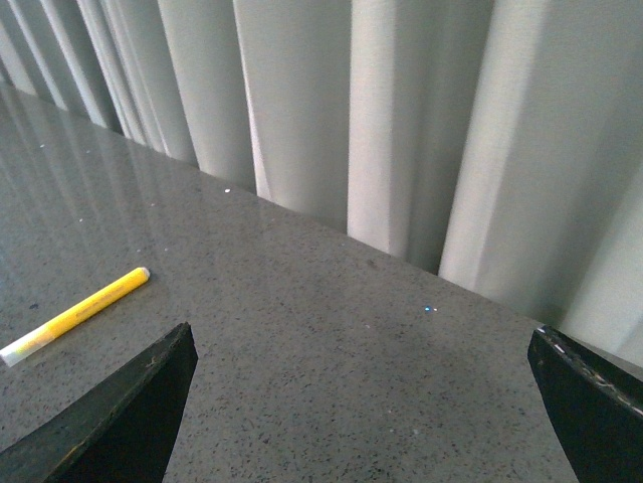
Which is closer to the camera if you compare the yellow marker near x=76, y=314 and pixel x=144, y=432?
pixel x=144, y=432
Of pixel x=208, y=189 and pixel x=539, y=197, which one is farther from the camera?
pixel x=208, y=189
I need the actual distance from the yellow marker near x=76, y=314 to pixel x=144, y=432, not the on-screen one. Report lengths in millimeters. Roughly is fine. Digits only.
340
